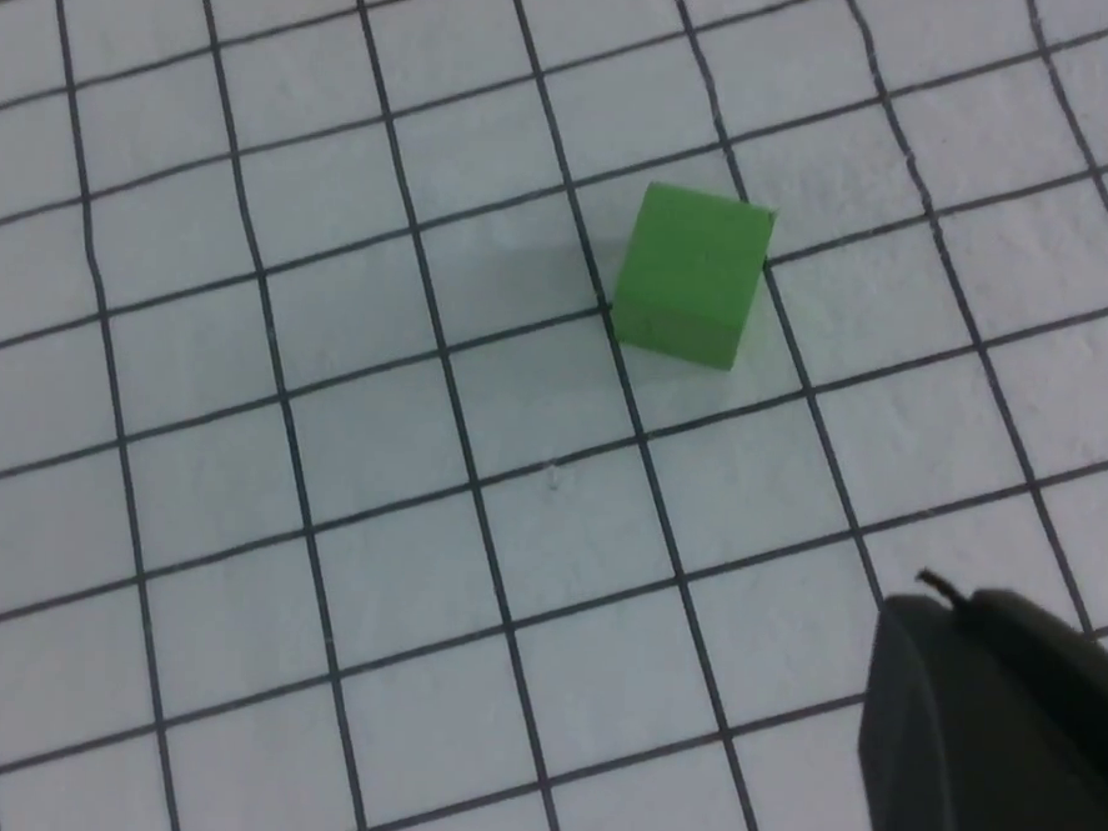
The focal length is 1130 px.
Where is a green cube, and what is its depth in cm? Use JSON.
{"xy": [701, 235], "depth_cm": 29.3}
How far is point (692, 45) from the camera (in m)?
0.347
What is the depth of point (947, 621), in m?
0.108
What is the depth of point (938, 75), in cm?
33.5
